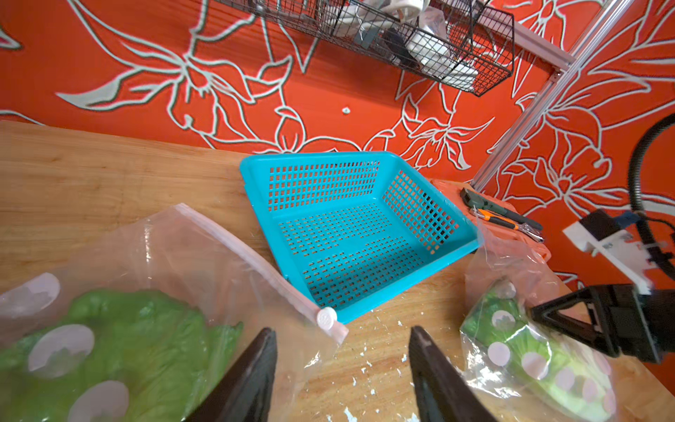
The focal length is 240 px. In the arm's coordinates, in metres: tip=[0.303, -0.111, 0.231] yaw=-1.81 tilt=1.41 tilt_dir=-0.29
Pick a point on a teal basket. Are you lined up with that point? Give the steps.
Teal basket: pixel (364, 230)
Where the gripper would land, going straight down: below the image
Offset right in the image ~ 0.113 m
Offset up in the image ~ 0.306 m
Image right, in the arm's axes = (cos(yaw), sin(yaw)) = (cos(-1.81), sin(-1.81)) = (-0.237, -0.972)
Image up, in the arm's axes = (-sin(yaw), cos(yaw)) = (0.972, -0.237)
Move = offset right * image right + offset up * image up = 0.113 * (-0.237, -0.972) + 0.306 * (0.972, -0.237) = (0.271, -0.182) m
New position = tip + move = (0.303, -0.111) + (0.271, -0.182) = (0.574, -0.293) m
Distance to move = sqrt(0.271**2 + (-0.182)**2) = 0.326 m
Lined up (within 0.02 m)? 0.326 >= 0.02, so no
